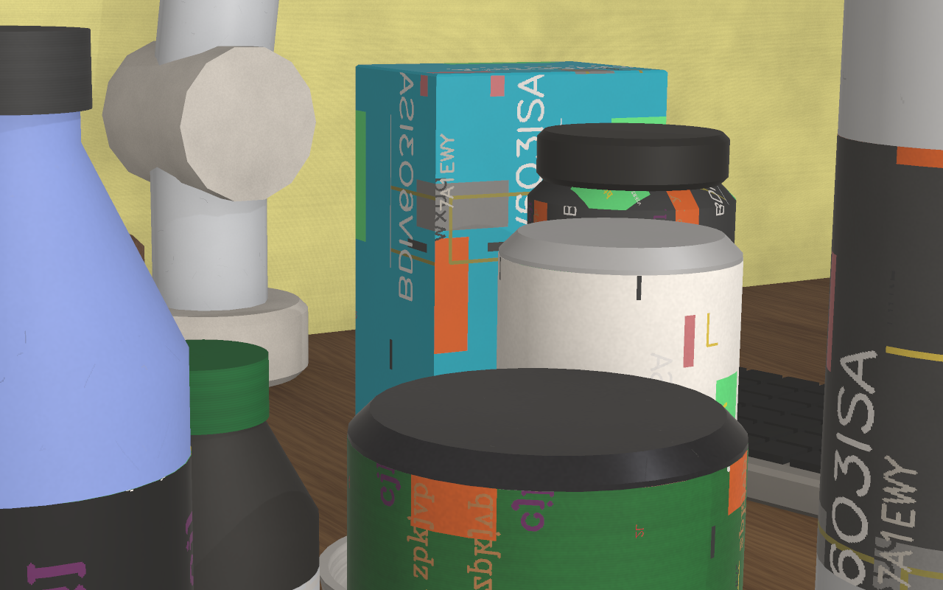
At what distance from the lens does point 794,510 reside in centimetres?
62.7

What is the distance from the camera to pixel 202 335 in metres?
0.787

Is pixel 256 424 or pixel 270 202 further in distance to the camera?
pixel 270 202

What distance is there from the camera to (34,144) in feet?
0.917

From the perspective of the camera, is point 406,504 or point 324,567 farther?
point 324,567

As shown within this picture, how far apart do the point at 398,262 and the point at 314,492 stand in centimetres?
9.9

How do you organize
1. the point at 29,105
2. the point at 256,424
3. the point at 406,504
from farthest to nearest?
the point at 256,424 > the point at 406,504 > the point at 29,105

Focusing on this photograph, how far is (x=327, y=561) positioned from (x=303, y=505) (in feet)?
0.436

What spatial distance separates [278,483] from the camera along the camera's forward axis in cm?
35.4

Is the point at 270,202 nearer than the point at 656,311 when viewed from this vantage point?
No

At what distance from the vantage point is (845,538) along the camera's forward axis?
17.28 inches

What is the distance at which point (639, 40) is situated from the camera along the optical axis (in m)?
1.011

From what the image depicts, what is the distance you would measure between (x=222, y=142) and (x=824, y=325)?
14.52 inches

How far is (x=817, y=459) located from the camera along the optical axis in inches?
25.00

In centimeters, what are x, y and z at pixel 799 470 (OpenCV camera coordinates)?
(11.8, 6.3, 63.2)

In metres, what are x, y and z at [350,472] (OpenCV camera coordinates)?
(-0.022, 0.032, 0.317)

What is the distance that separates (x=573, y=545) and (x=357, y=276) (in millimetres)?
353

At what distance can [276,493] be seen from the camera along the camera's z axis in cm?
35.3

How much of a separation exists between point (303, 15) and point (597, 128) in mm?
396

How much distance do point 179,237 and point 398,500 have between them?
0.517 m

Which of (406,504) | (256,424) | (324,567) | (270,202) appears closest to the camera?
(406,504)

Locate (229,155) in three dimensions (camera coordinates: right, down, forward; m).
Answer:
(-0.108, -0.062, 0.782)

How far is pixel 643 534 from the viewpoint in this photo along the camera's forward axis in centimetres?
29.3
